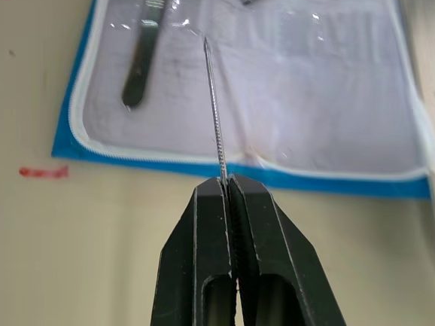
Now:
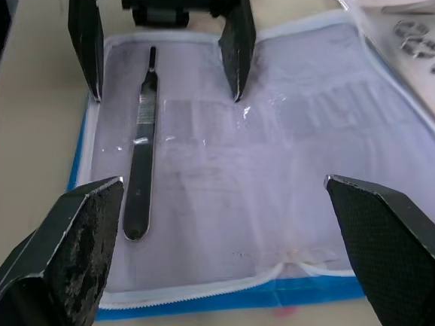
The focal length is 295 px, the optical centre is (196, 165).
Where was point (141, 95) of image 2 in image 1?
out of view
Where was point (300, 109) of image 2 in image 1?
[301, 27]
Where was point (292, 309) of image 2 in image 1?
hidden
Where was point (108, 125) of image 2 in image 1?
out of view
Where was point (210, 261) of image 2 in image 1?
[188, 138]
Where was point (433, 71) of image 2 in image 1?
out of view
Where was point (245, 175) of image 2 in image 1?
[234, 76]
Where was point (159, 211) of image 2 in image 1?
[154, 90]
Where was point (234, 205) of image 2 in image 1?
[218, 100]
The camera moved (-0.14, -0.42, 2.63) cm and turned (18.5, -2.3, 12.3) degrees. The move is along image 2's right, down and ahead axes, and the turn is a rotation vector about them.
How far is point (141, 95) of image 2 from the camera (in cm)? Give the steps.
In image 1: out of view, so can't triangulate
Depth by eye ~ 16.5 cm
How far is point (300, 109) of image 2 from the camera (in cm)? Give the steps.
In image 1: (301, 27)
Lens distortion: small
Corrected for the turn = (301, 27) rotated by (-18.5, 2.3, -12.3) degrees = (284, 111)
Parallax in x = 284 - 300 = -16 px
Pixels from centre = 284 - 196 = 88 px
Depth = (focal length * move right - pixels from centre * move ahead) / parallax = (295 * (-0.14) - 88 * 2.63) / (-16) = (-41.3 - 231.44) / (-16) = -272.74 / (-16) = 17.0 cm
